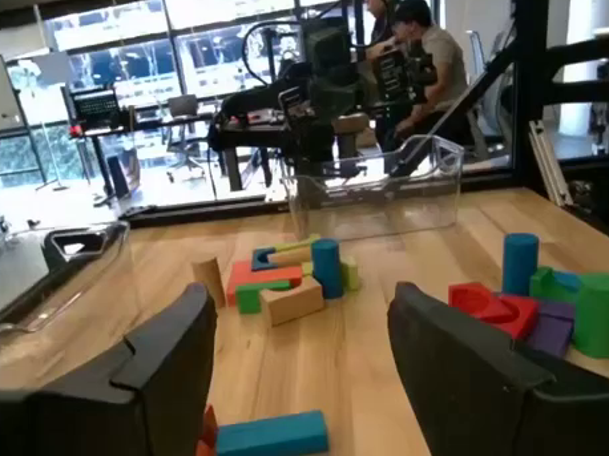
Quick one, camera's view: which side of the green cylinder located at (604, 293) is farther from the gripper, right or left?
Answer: right
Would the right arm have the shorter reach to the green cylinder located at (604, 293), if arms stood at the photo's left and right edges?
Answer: yes
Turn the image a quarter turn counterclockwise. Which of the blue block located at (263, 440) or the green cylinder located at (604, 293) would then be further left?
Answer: the green cylinder
